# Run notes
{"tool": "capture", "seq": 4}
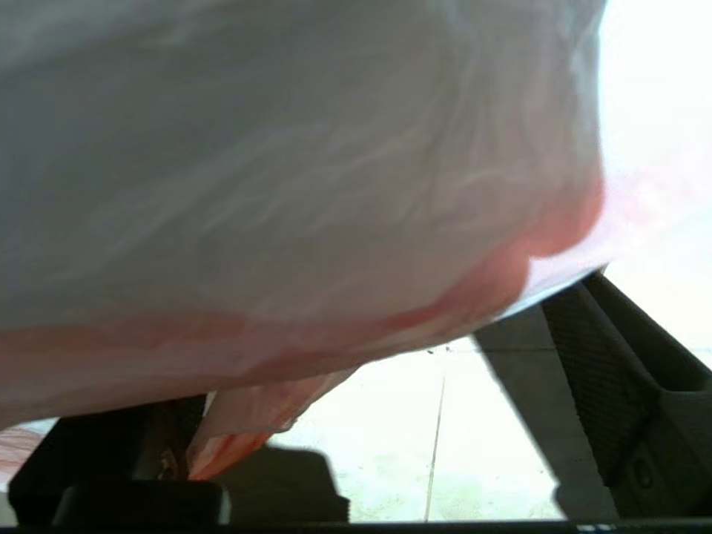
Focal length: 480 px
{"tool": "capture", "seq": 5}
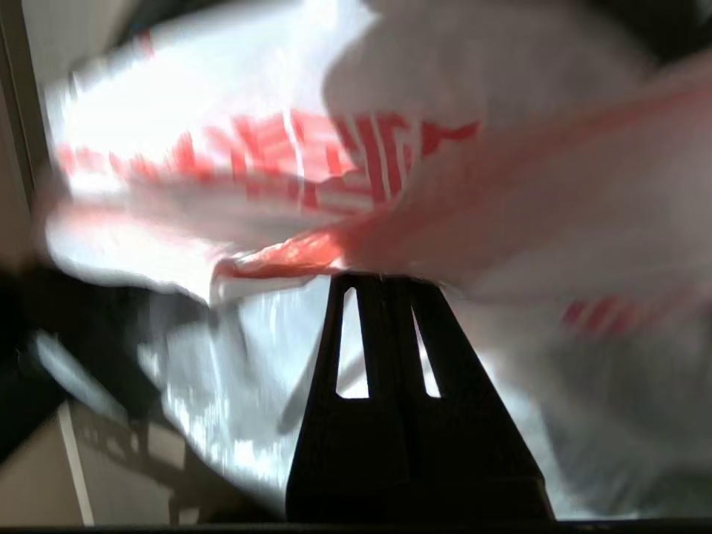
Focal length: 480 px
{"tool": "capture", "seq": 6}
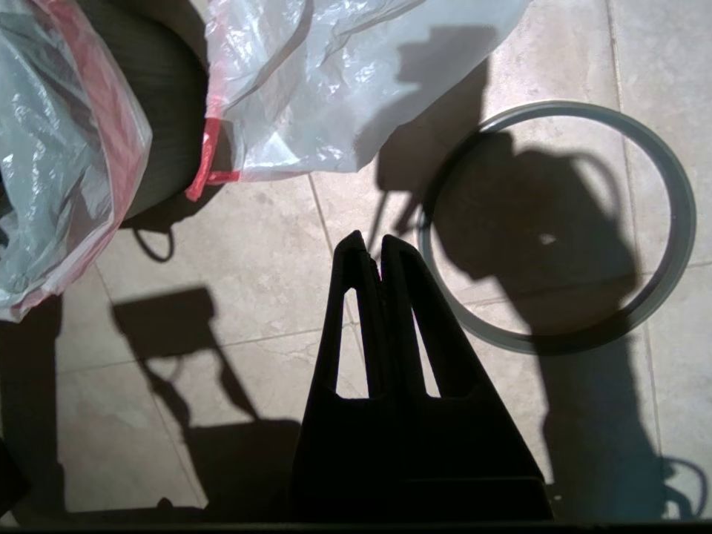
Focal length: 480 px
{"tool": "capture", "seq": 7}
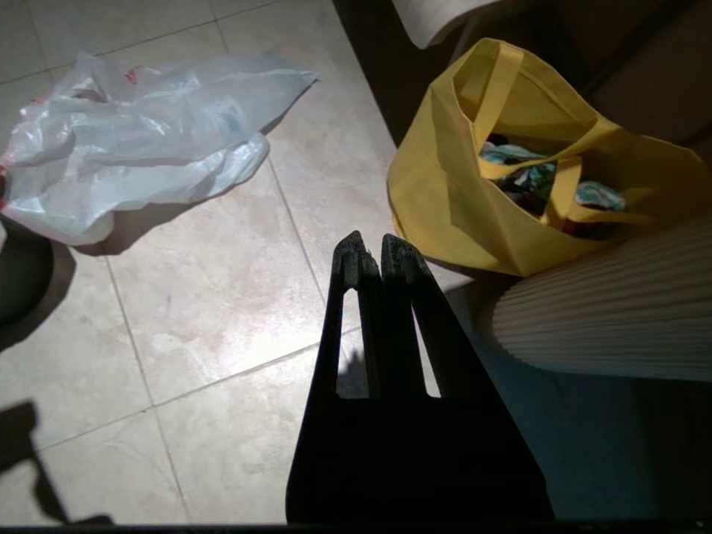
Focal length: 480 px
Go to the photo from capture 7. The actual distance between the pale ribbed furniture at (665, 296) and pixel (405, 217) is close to 0.42 metres.
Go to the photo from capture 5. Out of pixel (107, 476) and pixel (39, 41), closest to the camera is pixel (39, 41).
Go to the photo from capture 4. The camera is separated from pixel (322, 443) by 0.45 metres.
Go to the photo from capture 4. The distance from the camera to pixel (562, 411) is 0.44 metres.
